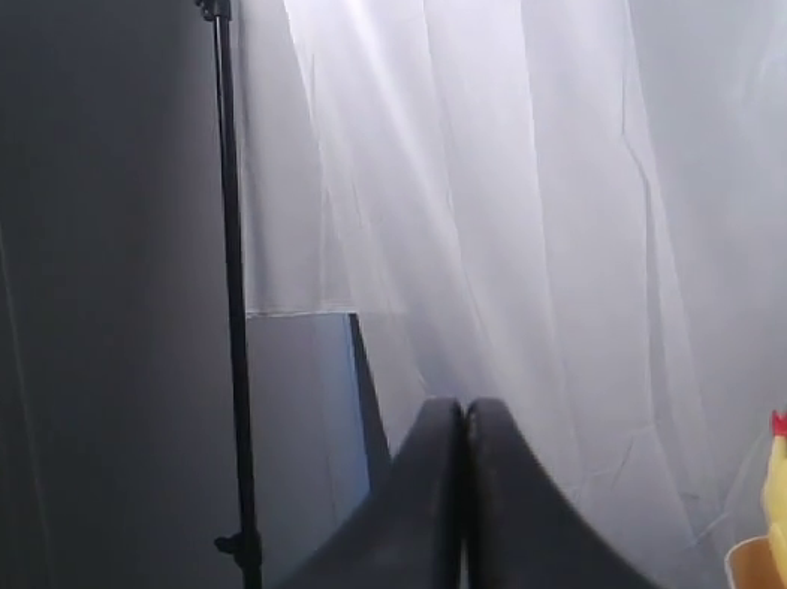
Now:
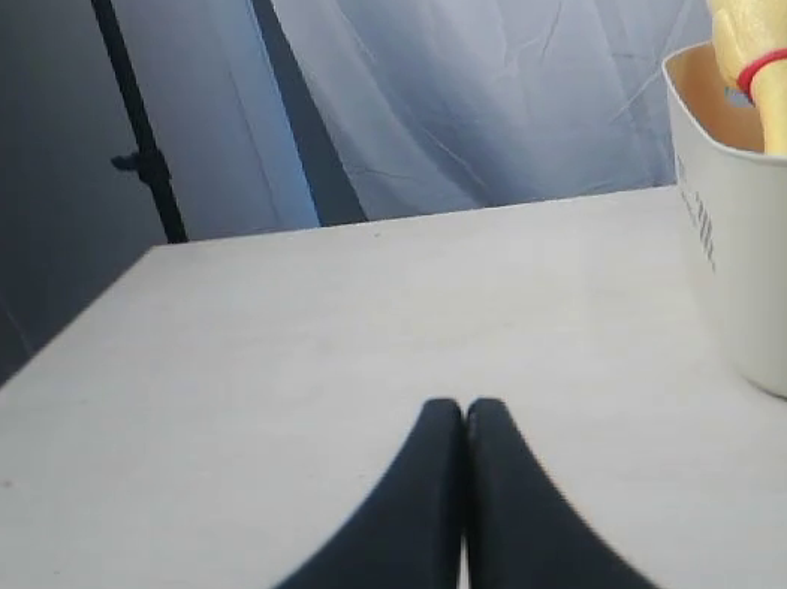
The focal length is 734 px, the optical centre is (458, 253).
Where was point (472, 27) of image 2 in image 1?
[550, 450]
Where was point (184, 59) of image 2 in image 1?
[290, 432]
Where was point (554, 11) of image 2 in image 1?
[625, 448]
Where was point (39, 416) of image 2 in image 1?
out of view
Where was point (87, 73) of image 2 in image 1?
[205, 439]
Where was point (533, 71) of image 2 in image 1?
[605, 496]
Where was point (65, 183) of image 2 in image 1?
[154, 532]
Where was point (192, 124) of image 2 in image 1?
[282, 489]
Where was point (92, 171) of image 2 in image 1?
[183, 525]
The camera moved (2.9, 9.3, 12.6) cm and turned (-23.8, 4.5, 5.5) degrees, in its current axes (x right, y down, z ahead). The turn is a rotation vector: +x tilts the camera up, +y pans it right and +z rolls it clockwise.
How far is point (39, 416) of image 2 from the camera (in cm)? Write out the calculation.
Match in image 1: out of view, so can't triangulate
Estimated depth: about 51.6 cm
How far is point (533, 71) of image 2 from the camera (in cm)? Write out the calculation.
Match in image 1: (605, 496)
Lens distortion: small
With the camera's turn undone = (605, 496) rotated by (23.8, -4.5, -5.5) degrees = (547, 170)
Parallax in y = 170 - 71 = 99 px
Pixels from centre = 170 - 253 = -83 px
Depth = (focal length * move down - pixels from centre * move ahead) / parallax = (734 * 9.3 - (-83) * 12.6) / 99 = (6826.2 - (-1045.8)) / 99 = 7872 / 99 = 79.5 cm
